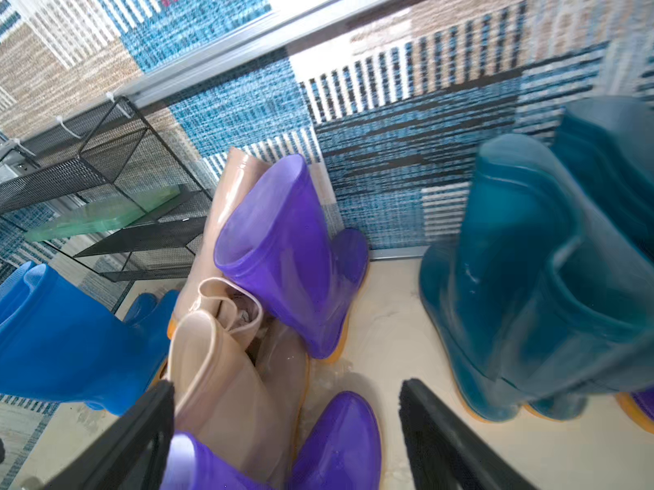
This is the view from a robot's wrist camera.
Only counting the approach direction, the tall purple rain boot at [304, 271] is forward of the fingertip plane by 22.7 centimetres.
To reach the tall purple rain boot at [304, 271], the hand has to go right.
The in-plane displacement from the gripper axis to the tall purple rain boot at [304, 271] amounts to 1.8 centimetres right and 9.3 centimetres down.
